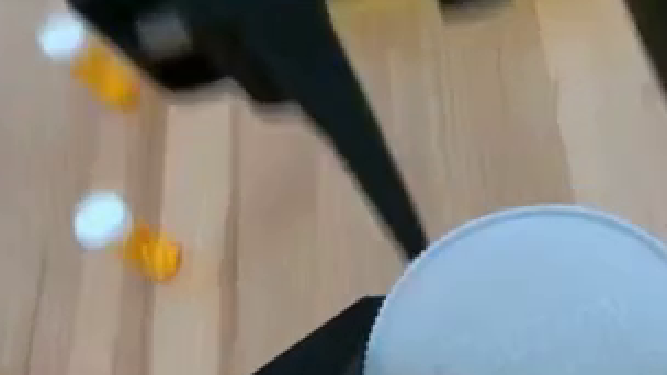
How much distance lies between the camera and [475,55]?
415 millimetres

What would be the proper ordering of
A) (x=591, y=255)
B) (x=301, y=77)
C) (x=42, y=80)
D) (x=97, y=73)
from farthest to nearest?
(x=42, y=80), (x=97, y=73), (x=301, y=77), (x=591, y=255)

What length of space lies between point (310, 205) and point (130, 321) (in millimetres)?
115

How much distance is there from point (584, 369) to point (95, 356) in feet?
1.209

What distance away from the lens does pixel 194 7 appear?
0.157 m

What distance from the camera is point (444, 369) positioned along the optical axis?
82 millimetres

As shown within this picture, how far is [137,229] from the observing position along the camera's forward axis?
15.02 inches

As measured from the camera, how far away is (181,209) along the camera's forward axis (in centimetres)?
43.0

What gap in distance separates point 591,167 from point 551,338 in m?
0.305

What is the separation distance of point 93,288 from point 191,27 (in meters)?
0.297

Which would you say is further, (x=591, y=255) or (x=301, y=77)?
(x=301, y=77)

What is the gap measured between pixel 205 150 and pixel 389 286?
147mm

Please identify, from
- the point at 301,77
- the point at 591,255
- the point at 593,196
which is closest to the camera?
the point at 591,255

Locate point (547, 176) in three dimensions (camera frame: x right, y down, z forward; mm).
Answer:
(115, -6, 368)

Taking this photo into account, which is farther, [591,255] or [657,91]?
[657,91]

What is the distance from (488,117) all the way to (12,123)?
30.9 centimetres

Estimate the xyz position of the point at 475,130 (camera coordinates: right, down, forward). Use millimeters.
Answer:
(80, -32, 393)

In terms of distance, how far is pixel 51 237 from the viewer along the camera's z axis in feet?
1.475

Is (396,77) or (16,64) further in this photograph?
(16,64)

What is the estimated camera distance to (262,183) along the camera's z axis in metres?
0.421

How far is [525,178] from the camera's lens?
371mm

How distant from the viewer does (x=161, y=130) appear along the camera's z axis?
460 millimetres

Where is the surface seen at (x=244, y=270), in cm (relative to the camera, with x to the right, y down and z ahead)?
(-4.6, 4.6, 40.0)
